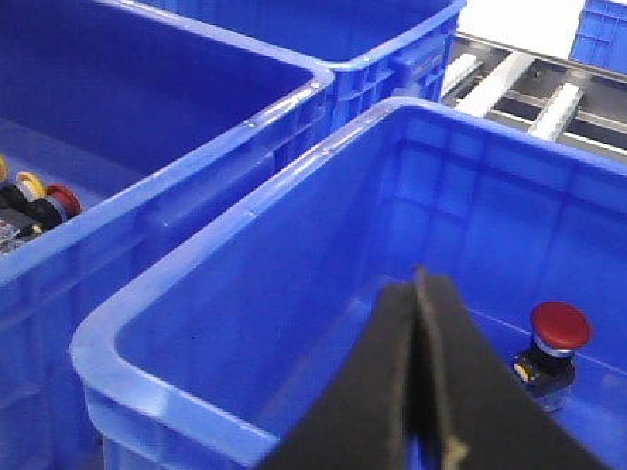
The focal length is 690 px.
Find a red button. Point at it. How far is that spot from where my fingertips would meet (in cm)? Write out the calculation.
Where the fingertips would meet: pixel (416, 331), depth ≈ 11.7 cm
Red button: pixel (562, 326), depth ≈ 42.3 cm
Ahead = object depth - fingertip depth = 42.3 - 11.7 = 30.6 cm
Right of the fingertips ≈ 9.1 cm
Down from the fingertips ≈ 8.0 cm
Distance = √(ahead² + right² + down²) = √(30.6² + 9.1² + 8.0²) = 32.9 cm
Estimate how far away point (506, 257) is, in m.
0.50
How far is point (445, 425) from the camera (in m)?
0.07
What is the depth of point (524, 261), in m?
0.49
